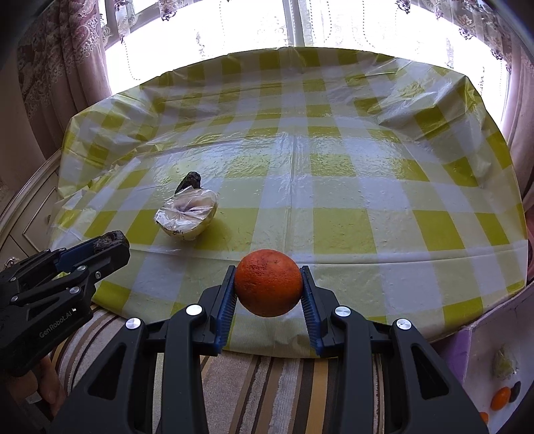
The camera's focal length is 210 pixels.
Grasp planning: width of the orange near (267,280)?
roughly 3.5 centimetres
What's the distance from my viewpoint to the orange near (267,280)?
The depth is 9.6 centimetres.
